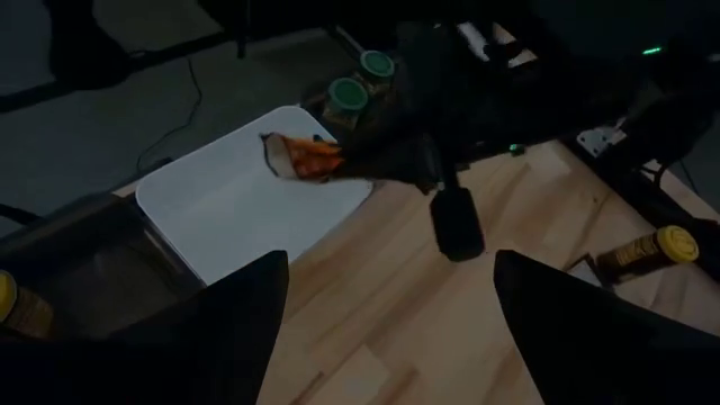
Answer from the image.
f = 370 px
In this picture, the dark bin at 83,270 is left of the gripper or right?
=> left
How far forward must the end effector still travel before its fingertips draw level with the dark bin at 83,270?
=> 0.194 metres
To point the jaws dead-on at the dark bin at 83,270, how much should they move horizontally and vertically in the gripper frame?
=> left 0.268 metres, then down 0.114 metres
